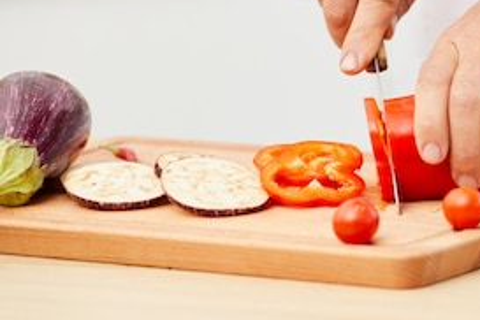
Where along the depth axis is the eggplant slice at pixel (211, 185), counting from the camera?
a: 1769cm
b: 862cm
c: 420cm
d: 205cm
d

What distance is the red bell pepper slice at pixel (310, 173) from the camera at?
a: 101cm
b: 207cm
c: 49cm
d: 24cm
b

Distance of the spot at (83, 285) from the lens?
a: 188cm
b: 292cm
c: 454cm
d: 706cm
a

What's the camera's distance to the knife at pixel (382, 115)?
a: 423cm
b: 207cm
b

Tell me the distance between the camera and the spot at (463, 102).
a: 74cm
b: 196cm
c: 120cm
b

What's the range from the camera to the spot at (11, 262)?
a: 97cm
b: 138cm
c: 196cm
c

